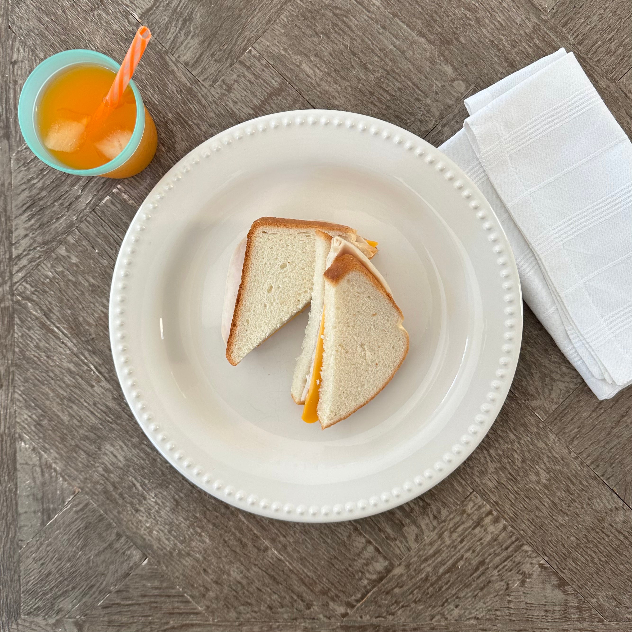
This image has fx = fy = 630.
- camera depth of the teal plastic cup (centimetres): 38
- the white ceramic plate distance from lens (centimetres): 42
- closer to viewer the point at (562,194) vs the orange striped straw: orange striped straw
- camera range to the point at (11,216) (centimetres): 43
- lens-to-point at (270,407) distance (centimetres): 42
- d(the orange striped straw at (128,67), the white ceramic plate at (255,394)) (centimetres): 21
